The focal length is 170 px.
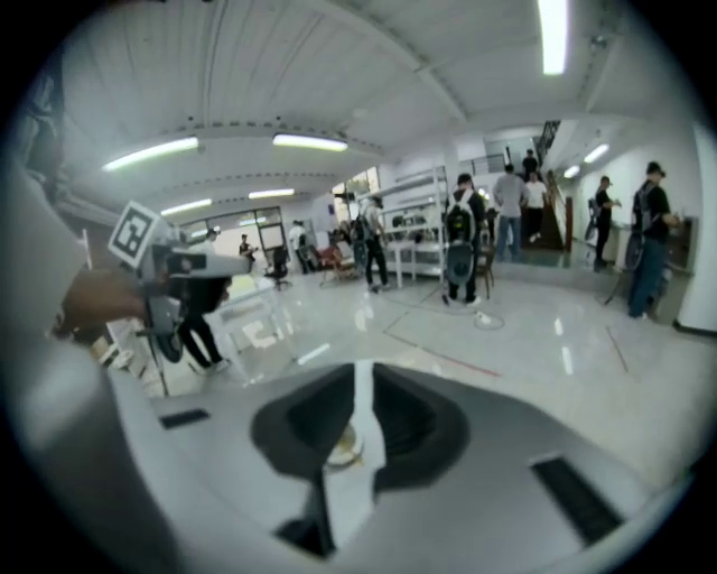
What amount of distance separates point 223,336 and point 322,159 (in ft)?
13.25

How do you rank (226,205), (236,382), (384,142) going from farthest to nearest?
(226,205), (384,142), (236,382)

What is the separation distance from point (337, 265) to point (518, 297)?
3.41 metres

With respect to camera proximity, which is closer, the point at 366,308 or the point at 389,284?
the point at 366,308

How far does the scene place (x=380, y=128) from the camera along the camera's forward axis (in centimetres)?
242.4

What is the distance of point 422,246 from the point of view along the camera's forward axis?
10.305 feet

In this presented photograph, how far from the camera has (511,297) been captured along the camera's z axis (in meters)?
1.90

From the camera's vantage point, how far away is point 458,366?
45.98 inches

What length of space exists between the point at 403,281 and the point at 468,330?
1.78m

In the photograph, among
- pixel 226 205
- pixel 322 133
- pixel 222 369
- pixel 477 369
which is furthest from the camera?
pixel 226 205

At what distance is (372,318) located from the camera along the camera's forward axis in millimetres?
2128

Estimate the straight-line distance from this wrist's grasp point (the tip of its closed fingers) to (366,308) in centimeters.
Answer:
233.0

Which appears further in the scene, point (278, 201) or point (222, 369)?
point (278, 201)

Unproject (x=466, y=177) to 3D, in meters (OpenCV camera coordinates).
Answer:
(1.183, -1.206, 1.568)

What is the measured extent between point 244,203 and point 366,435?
244.93 inches

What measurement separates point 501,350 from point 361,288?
249.9 centimetres

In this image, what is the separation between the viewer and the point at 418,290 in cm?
269.5

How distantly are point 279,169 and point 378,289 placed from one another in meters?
3.67

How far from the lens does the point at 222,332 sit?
3.471 ft

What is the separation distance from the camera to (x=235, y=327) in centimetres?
117.1

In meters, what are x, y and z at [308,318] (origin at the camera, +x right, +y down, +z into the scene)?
(-0.815, 0.541, 2.385)

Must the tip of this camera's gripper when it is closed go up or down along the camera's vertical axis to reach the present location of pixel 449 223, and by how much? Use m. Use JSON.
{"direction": "up", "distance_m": 0.734}

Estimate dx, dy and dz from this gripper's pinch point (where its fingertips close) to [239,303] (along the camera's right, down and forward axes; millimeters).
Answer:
(-965, 109, 1024)

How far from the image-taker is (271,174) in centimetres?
347.1

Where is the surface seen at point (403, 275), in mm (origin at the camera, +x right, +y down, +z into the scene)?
(886, -161, 3630)

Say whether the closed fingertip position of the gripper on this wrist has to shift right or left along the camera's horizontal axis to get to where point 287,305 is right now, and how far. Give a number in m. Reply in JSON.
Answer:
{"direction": "left", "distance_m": 1.450}

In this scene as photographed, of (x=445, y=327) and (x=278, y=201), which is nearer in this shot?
(x=445, y=327)
